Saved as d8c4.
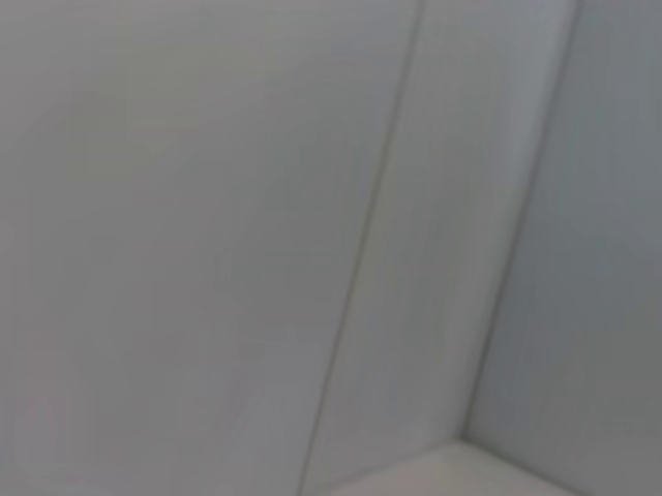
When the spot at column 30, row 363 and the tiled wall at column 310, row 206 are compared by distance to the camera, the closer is the spot at column 30, row 363.
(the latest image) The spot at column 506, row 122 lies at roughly 74.2 cm from the camera.
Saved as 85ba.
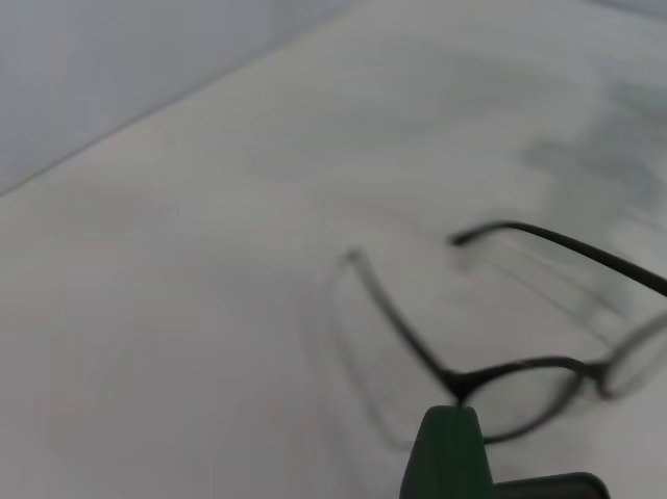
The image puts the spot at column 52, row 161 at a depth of 43.1 cm.
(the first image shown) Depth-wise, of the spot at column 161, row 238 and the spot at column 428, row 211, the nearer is the spot at column 161, row 238.
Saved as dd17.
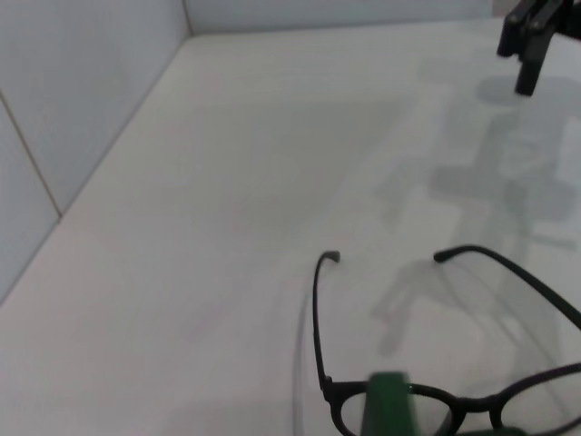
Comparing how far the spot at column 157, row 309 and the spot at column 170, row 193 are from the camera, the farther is the spot at column 170, row 193.
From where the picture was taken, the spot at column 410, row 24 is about 69.4 cm away.
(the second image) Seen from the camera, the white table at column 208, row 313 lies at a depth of 34.1 cm.
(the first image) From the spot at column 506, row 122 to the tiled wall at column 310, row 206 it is 36.2 cm.
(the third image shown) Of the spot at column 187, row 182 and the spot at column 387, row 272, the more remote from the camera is the spot at column 187, row 182.
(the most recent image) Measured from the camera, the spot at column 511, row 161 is 46.0 cm away.
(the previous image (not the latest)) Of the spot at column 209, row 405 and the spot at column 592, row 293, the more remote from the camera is the spot at column 592, row 293.
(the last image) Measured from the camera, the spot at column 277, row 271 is 39.4 cm away.
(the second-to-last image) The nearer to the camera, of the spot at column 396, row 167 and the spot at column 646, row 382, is the spot at column 646, row 382.
